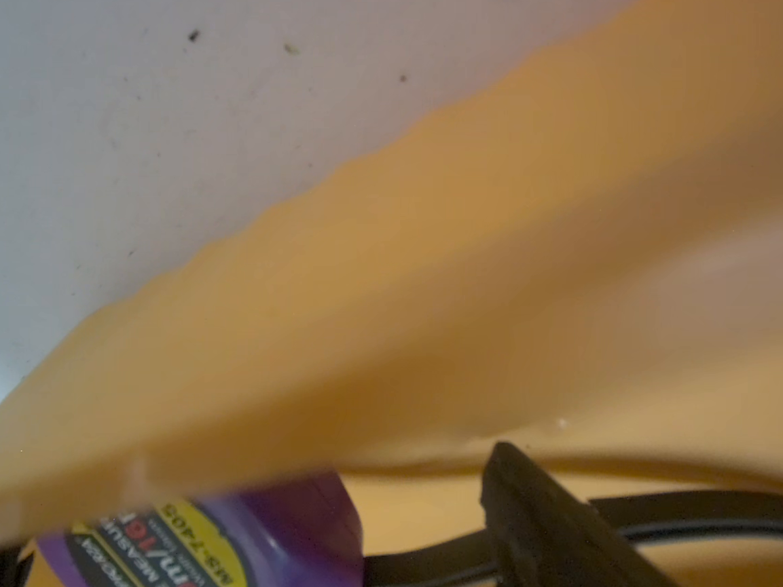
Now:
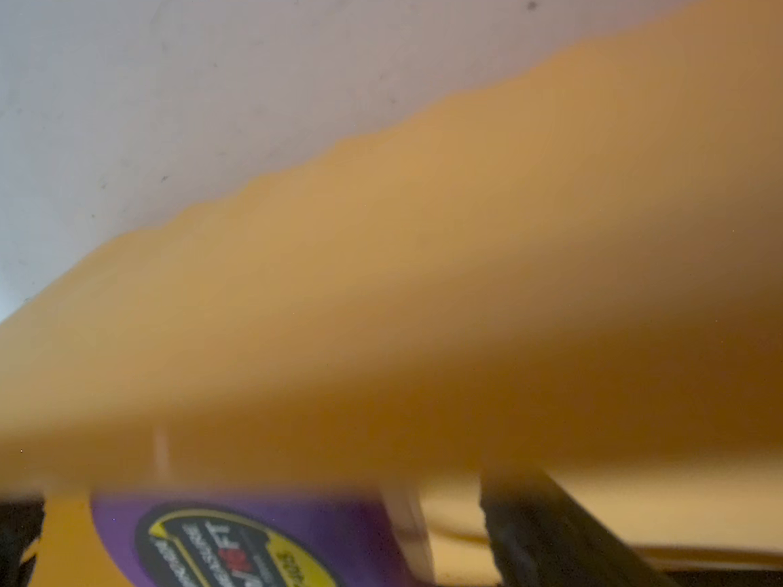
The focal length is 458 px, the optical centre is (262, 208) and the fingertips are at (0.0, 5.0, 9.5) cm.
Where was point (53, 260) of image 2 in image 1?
[43, 338]
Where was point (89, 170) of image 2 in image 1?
[65, 255]
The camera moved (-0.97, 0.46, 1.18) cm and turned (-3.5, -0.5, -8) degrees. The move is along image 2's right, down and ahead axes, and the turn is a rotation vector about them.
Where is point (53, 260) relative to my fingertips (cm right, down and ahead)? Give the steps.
Match in image 1: (43, 338)
Lens distortion: small, but non-square pixels can throw off triangulation
Depth by eye ≈ 11.7 cm
Right of the camera = (x − centre x) × depth / focal length = (53 − 262) × 11.7 / 458 = -5.3 cm
Down from the camera = (y − centre y) × depth / focal length = (260 − 208) × 11.7 / 458 = 1.3 cm
From the fingertips = (right, down, depth) − fingertips = (-5.3, 1.3, 11.7) − (0.0, 5.0, 9.5) = (-5.3, -3.7, 2.2) cm
Would closing now pinch that exact spot? no
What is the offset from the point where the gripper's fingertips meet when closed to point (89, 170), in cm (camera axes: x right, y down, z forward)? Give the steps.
Match in image 1: (65, 255)
Lens distortion: small, but non-square pixels can throw off triangulation
Depth by eye ≈ 9.9 cm
Right of the camera = (x − centre x) × depth / focal length = (89 − 262) × 9.9 / 458 = -3.7 cm
Down from the camera = (y − centre y) × depth / focal length = (170 − 208) × 9.9 / 458 = -0.8 cm
From the fingertips = (right, down, depth) − fingertips = (-3.7, -0.8, 9.9) − (0.0, 5.0, 9.5) = (-3.7, -5.8, 0.4) cm
Would closing now pinch that exact spot? no
